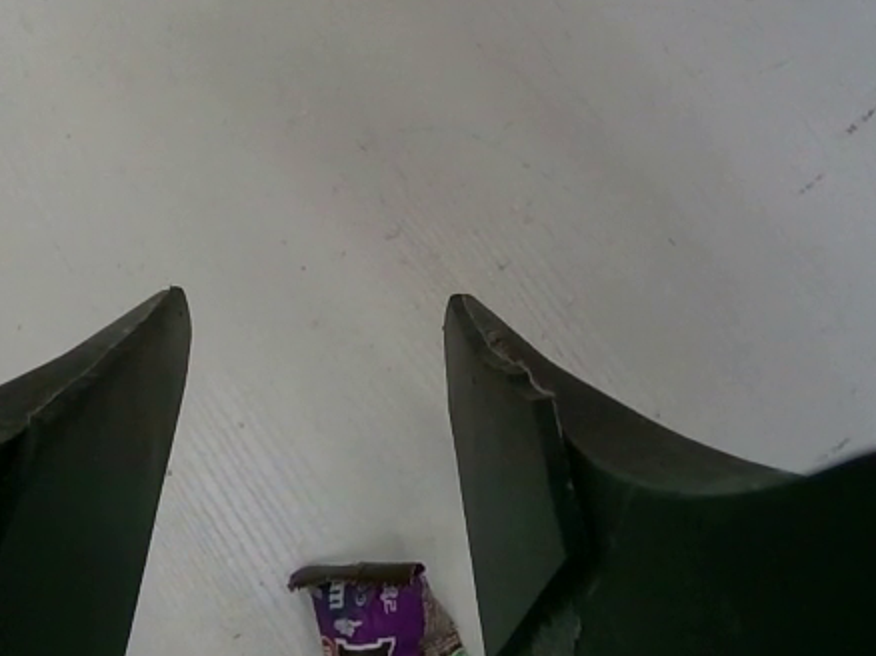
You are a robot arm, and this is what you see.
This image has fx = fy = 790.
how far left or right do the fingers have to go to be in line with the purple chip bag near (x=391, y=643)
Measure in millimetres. Maybe 21 mm right.
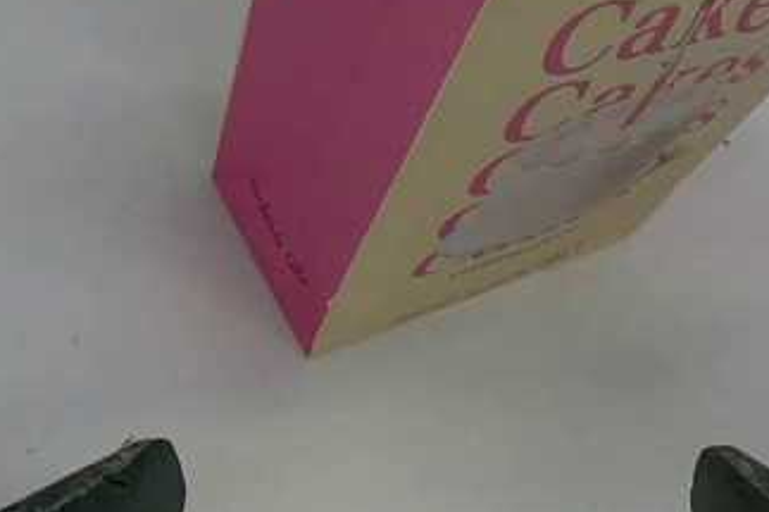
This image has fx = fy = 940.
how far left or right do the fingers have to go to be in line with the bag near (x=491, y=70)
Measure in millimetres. Maybe 12 mm right.
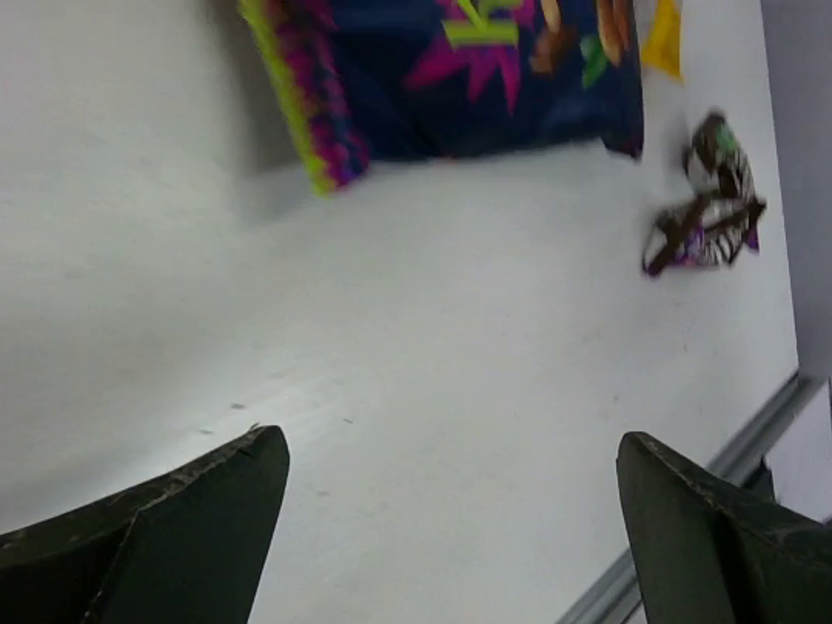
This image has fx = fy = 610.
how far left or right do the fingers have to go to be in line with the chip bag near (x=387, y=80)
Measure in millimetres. Maybe 27 mm left.
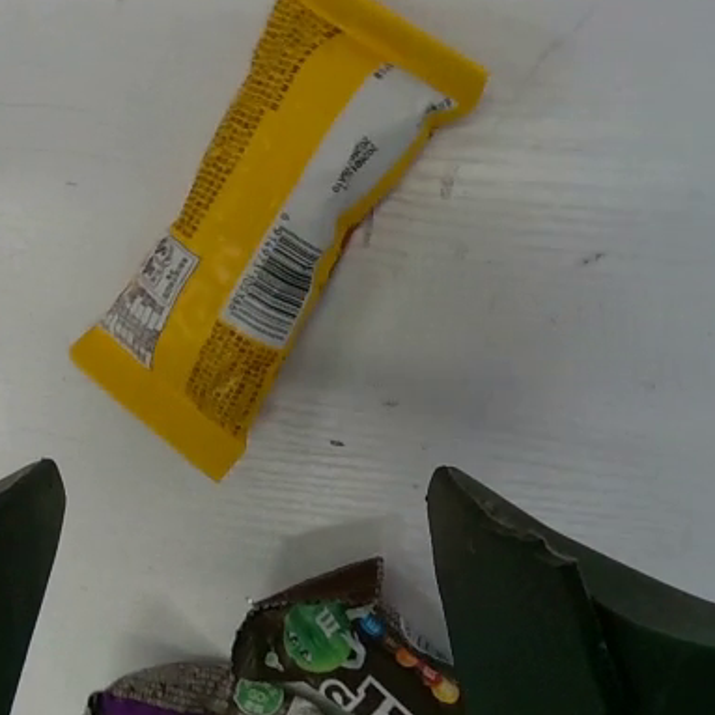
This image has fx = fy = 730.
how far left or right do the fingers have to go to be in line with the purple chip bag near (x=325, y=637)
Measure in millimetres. Maybe 21 mm right.
